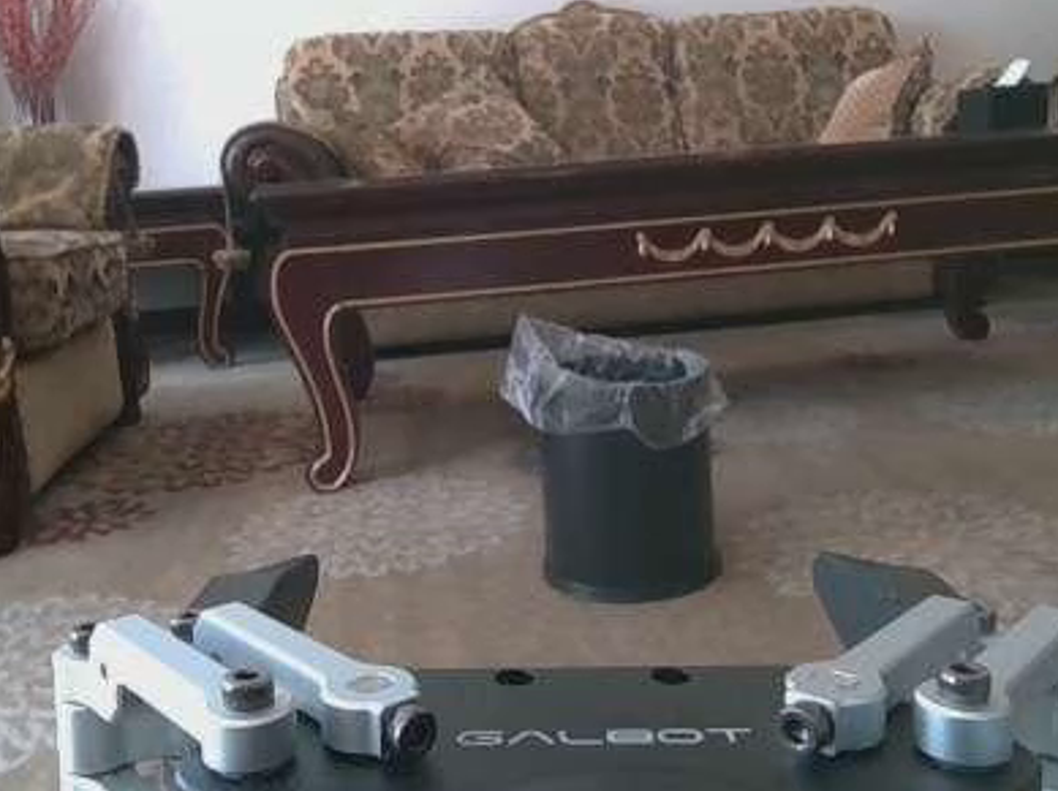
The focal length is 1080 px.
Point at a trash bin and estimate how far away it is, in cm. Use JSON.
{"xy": [621, 411], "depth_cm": 124.1}
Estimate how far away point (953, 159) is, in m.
1.829
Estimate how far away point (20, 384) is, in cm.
171.7
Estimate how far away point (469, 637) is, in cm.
121.3
